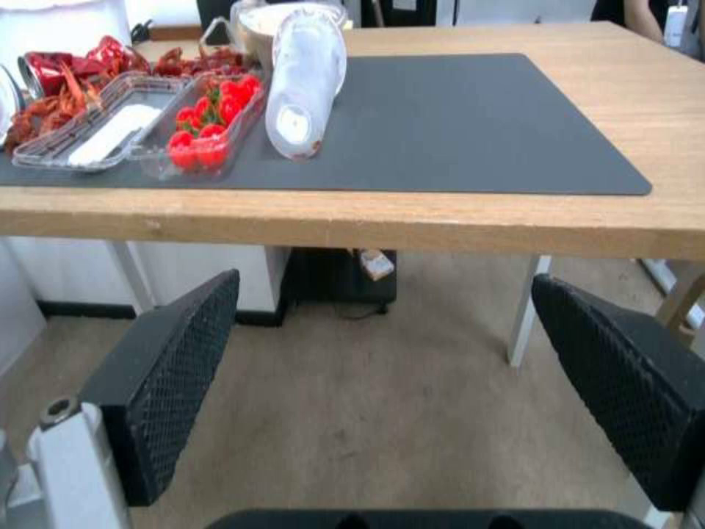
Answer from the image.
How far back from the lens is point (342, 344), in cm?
119.3 cm
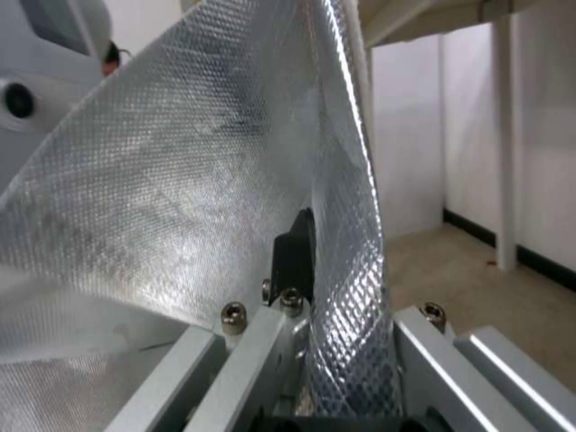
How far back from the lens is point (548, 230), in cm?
95.3 cm
